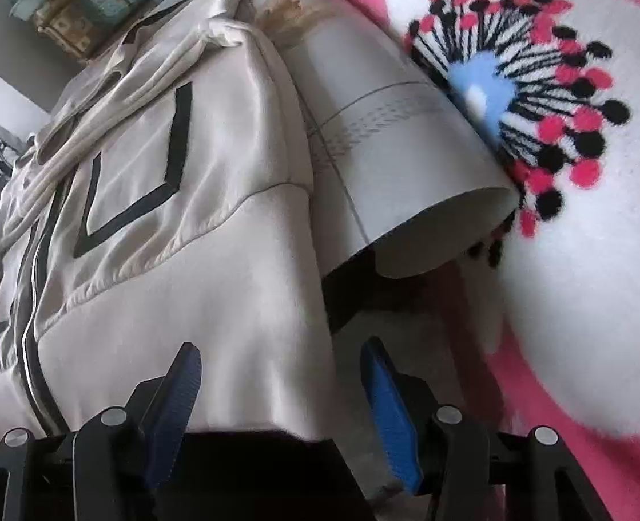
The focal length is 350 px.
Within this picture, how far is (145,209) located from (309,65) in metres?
0.131

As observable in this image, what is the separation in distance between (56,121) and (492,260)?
0.505m

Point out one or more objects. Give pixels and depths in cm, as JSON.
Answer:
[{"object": "table cover", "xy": [397, 142], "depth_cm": 13.1}, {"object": "pink flowered blanket", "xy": [568, 285], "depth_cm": 10.3}, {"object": "jacket", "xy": [168, 256], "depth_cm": 17.2}]

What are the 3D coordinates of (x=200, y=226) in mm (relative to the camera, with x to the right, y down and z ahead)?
(-58, -17, 165)

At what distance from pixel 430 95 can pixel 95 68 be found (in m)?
0.715

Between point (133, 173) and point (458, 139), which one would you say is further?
point (133, 173)

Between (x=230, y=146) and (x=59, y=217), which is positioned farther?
(x=59, y=217)

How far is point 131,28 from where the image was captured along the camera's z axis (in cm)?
32.4

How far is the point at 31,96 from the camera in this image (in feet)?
3.949

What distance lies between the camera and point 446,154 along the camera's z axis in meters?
0.123

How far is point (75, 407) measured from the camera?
0.171m

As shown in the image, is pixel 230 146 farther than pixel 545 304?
Yes

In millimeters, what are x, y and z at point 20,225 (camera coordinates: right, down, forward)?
(-368, -45, 318)

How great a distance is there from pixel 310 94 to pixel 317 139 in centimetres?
3.3

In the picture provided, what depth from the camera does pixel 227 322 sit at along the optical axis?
14.0 centimetres

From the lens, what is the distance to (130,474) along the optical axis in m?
0.057

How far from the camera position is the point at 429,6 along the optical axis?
14.8cm

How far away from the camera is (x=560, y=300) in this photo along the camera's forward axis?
0.351 feet
